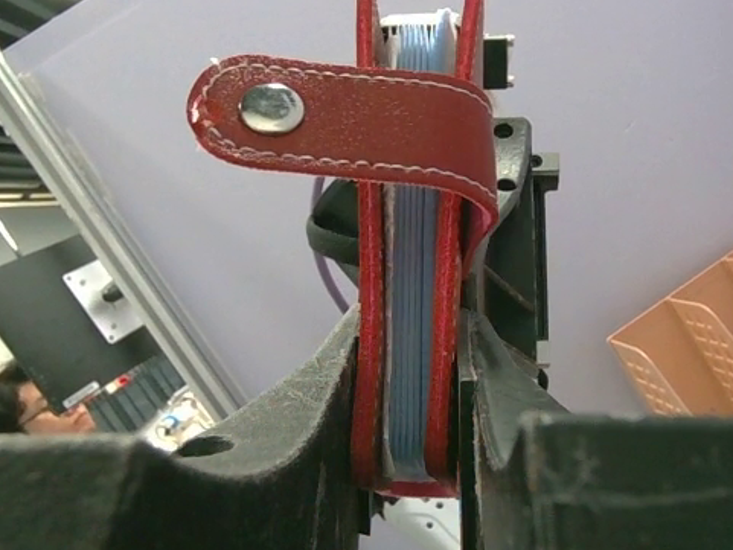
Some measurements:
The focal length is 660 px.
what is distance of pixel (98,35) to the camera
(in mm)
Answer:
Maybe 755 millimetres.
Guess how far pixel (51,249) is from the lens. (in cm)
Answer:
Approximately 94.5 centimetres.
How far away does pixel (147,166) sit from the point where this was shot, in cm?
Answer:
Depth: 77.7 centimetres.
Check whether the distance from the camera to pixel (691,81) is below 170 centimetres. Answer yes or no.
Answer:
yes
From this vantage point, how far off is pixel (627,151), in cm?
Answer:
I'd estimate 71.6 centimetres.
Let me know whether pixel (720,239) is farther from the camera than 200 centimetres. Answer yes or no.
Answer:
no
